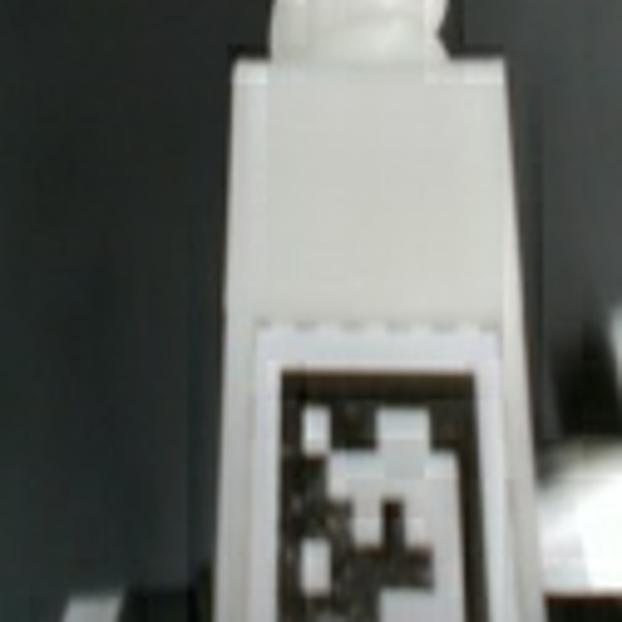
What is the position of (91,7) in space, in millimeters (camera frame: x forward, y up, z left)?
(189, 42, 54)

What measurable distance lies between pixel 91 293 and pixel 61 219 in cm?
1.2

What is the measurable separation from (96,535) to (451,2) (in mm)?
113

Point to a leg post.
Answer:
[382, 234]

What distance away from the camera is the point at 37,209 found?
186mm

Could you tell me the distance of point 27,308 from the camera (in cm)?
18.4

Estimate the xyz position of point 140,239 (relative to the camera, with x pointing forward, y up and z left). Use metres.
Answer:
(0.187, 0.010, 0.041)

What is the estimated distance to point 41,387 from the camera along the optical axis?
18.3cm

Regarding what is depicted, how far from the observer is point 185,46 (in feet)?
0.623

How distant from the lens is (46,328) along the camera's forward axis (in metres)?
0.184

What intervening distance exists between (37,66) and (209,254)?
0.049 meters

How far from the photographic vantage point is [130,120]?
18.8 cm

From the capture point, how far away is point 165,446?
0.185 meters

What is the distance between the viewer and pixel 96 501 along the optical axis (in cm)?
18.3

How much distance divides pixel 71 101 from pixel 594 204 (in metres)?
0.130
